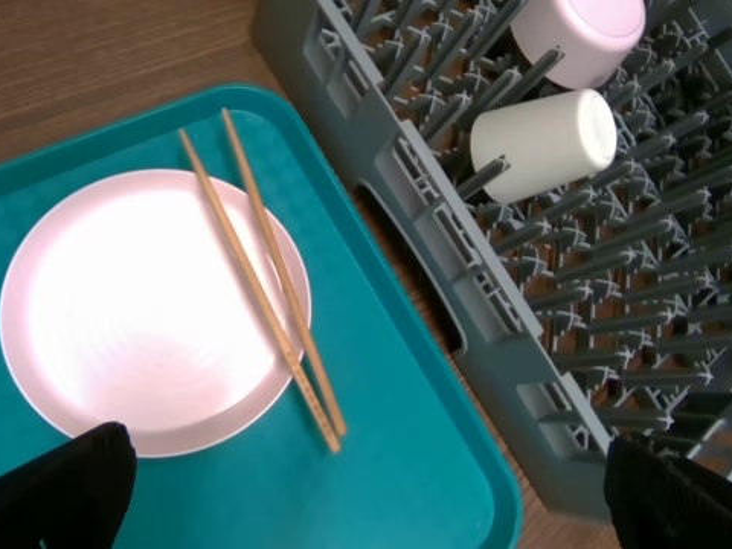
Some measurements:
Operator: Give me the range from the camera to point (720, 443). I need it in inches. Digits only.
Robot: 15.2
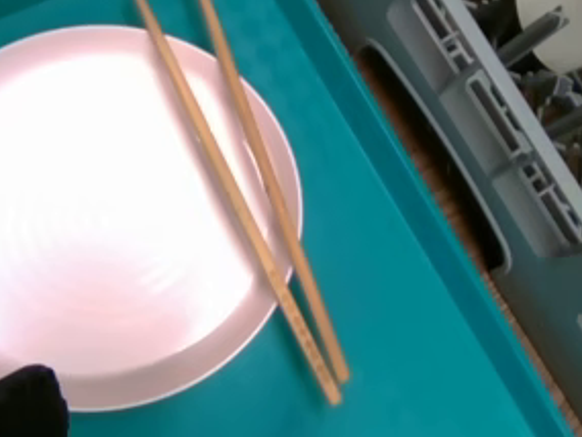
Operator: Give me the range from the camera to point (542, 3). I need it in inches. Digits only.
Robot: 13.5
